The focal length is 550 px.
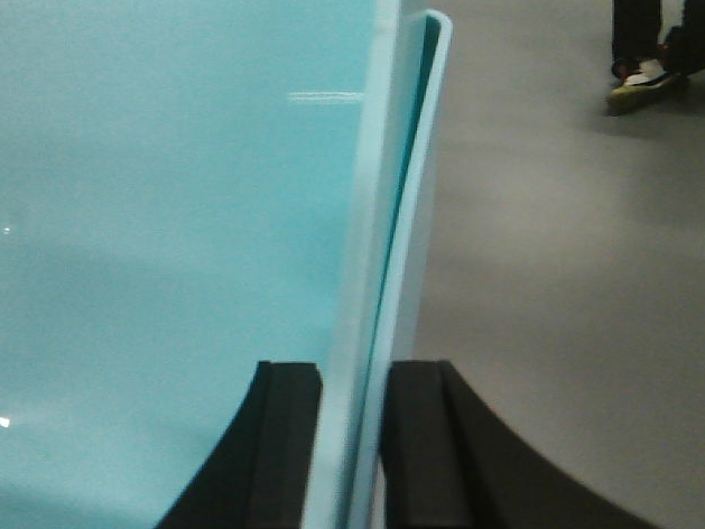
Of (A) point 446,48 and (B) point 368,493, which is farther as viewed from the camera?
(A) point 446,48

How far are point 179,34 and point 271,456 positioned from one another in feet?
0.61

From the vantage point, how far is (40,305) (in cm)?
21.0

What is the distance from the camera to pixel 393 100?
0.12m

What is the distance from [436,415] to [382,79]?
0.211ft

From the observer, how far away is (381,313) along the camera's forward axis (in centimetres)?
12.1

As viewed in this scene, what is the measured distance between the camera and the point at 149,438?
0.729 ft

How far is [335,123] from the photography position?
0.23 m

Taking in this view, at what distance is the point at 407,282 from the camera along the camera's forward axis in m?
0.14

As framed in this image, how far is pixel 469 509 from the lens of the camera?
0.262ft

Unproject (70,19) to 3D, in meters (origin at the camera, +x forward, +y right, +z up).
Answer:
(0.208, -0.106, 0.093)

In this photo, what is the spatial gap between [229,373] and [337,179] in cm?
9.4

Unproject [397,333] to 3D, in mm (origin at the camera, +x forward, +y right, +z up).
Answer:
(121, 10, -15)

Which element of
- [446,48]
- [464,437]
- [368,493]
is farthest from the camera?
[446,48]

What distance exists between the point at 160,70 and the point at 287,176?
0.06m

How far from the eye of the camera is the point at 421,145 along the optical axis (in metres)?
0.16

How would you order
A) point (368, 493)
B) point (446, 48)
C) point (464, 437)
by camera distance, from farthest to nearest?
point (446, 48) > point (368, 493) > point (464, 437)

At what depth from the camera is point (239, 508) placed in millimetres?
74

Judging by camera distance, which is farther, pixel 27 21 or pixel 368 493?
pixel 27 21

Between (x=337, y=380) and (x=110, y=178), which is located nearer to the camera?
(x=337, y=380)

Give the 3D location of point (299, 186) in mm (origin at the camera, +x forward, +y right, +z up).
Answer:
(234, -22, 33)

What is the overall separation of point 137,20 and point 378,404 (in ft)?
0.60

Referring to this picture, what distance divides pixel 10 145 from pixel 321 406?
183 millimetres
